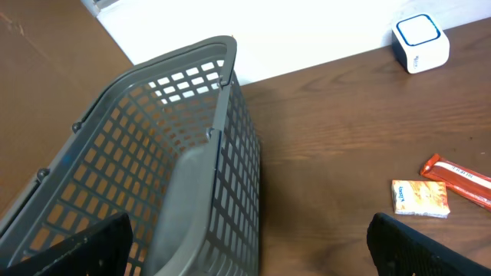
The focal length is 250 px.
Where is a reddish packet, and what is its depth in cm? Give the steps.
Pixel: (466, 182)
Endpoints: (455, 191), (467, 168)
Apparent size = √((467 - 455)² + (191 - 168)²) = 26 px
Physical size ≈ 4.1 cm
Depth = focal length × physical size / apparent size = 250 × 4.1 / 26 = 39.4 cm
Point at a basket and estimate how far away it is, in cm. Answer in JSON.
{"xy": [156, 161], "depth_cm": 58.1}
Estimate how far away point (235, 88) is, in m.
0.39
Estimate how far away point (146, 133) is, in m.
0.57
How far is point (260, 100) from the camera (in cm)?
74.6
